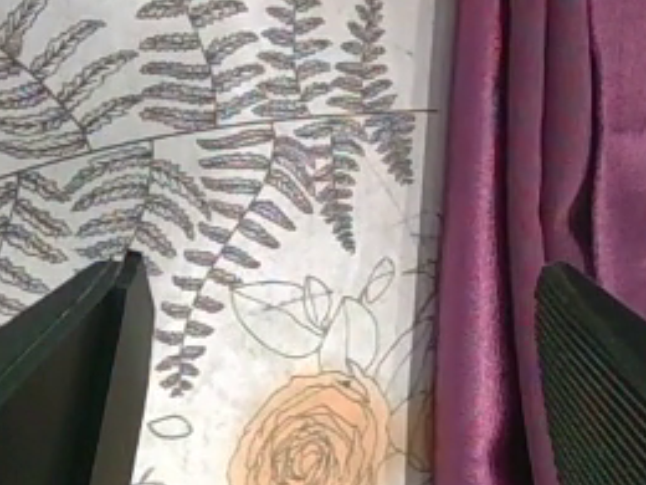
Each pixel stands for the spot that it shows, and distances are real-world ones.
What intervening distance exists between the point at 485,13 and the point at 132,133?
7.8cm

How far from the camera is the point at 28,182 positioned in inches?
6.99

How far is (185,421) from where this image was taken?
0.21 metres

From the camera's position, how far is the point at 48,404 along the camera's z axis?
0.10 metres

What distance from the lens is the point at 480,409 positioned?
233 millimetres

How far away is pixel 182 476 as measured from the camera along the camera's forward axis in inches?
8.23

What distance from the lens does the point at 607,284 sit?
24.4 cm

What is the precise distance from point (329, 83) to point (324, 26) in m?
0.01

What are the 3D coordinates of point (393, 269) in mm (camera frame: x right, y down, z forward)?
(15, 5, 229)

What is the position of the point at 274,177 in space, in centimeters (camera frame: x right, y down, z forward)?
(-0.9, -1.3, 20.6)

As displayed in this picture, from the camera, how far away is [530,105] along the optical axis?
21.9cm

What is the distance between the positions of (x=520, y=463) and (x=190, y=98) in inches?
4.39

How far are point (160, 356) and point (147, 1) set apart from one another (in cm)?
6.5

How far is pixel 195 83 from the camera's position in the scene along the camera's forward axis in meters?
0.19

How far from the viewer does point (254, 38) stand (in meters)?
0.20

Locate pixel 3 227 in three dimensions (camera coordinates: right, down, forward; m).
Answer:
(-0.052, -0.003, 0.177)

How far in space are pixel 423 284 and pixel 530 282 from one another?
0.02 meters
